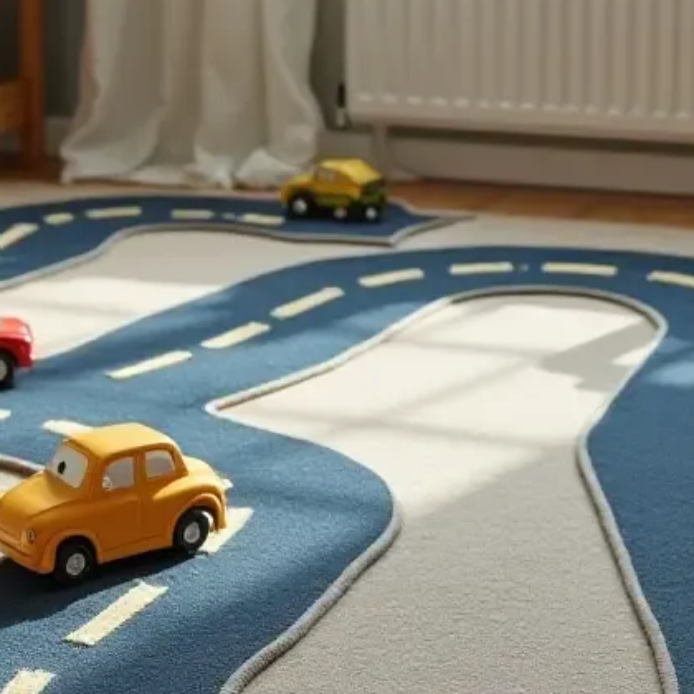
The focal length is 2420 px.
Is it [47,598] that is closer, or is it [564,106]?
[47,598]

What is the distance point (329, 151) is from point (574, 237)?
0.83 meters

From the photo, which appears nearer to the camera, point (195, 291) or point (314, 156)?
point (195, 291)

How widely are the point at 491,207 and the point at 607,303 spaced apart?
893mm

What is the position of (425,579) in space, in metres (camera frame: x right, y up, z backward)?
(0.07, -0.20, -2.12)

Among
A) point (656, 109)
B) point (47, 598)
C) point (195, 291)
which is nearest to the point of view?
point (47, 598)

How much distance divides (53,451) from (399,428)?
410 millimetres

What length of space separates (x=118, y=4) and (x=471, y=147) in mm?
715

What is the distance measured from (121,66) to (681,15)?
1.06 meters

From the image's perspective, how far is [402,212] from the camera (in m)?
4.11

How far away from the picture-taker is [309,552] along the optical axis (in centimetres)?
218

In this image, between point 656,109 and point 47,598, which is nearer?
point 47,598

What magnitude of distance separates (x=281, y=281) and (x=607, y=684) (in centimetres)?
167

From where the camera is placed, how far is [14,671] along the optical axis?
1.86 m

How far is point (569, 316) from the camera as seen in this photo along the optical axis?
10.7 ft

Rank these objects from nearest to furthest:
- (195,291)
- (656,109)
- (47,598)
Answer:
(47,598) → (195,291) → (656,109)

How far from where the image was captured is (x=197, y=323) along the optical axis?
3183 mm

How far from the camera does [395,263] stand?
3.63 metres

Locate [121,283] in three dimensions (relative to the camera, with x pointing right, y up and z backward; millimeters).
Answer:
(-323, 91, -3472)

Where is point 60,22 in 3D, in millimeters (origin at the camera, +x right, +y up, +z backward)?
(-563, 637, -4753)

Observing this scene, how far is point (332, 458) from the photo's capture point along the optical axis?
2.51 metres

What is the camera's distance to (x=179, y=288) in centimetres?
343

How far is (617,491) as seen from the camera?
238cm
